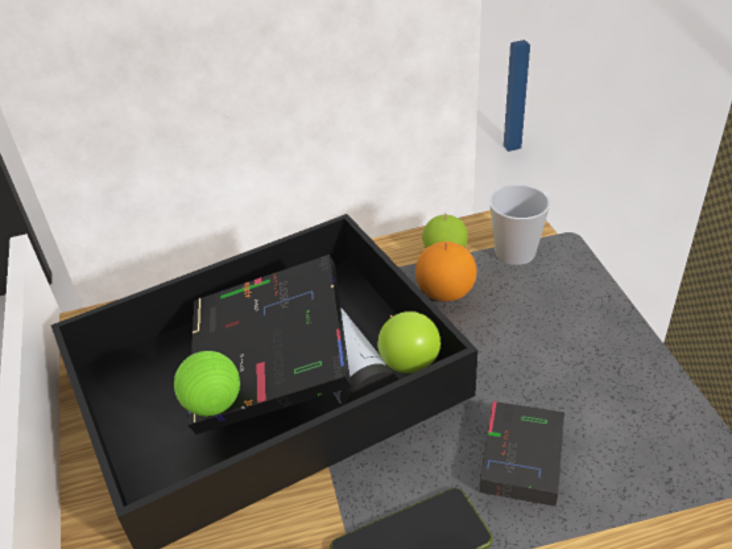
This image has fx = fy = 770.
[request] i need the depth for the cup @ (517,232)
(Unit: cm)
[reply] I'd say 100.5cm.
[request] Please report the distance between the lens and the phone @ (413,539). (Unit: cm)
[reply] Depth: 73.7cm.
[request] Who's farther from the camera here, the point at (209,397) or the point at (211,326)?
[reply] The point at (211,326) lies farther out.
